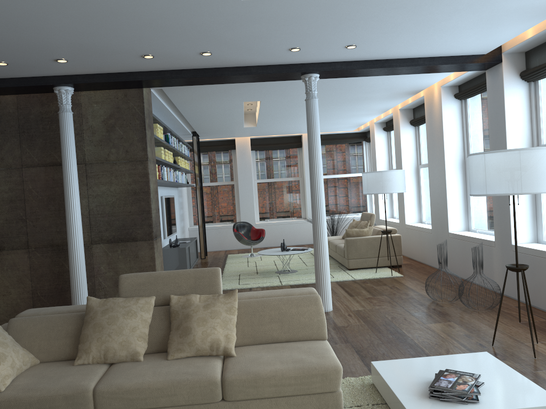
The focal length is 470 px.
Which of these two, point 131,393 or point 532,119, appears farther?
point 532,119

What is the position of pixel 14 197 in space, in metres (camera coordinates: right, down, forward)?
(-3.19, -0.08, 5.83)

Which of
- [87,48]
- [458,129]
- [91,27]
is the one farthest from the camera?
[458,129]

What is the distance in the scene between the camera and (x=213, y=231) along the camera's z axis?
12.7 m

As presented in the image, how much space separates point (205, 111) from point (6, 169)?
3.50 m

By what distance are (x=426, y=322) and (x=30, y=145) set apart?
5.11 metres

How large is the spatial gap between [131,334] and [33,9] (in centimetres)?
253

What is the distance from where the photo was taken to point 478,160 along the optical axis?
3.98 meters

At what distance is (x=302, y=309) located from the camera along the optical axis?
3.58 metres

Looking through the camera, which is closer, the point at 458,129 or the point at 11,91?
the point at 11,91

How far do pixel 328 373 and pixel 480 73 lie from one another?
17.8 ft

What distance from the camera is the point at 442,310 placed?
549cm

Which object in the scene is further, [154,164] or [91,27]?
[154,164]

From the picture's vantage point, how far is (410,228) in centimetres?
933

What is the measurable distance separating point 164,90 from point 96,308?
3.84m

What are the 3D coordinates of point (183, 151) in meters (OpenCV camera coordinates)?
(-1.88, -1.11, 9.94)

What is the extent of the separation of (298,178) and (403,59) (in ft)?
25.1

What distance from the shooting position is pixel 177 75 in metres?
5.49

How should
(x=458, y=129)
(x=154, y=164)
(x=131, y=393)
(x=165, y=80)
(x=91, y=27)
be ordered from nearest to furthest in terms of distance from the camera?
(x=131, y=393) < (x=91, y=27) < (x=165, y=80) < (x=154, y=164) < (x=458, y=129)

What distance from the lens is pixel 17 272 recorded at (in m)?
5.86

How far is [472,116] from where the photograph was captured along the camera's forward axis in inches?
287

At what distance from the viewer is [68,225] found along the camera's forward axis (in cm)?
559

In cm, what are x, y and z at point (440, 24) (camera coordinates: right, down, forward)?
(159, -172, 449)
